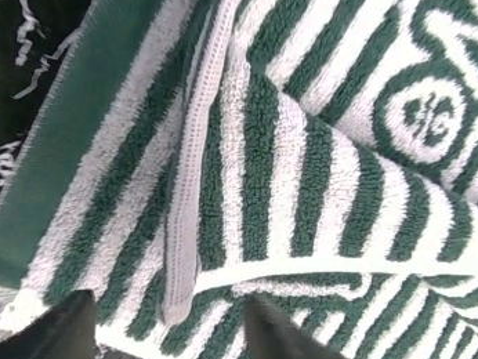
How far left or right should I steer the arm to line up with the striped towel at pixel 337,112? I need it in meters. Right by 0.054 m.
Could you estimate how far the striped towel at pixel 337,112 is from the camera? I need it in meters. Around 0.175 m.
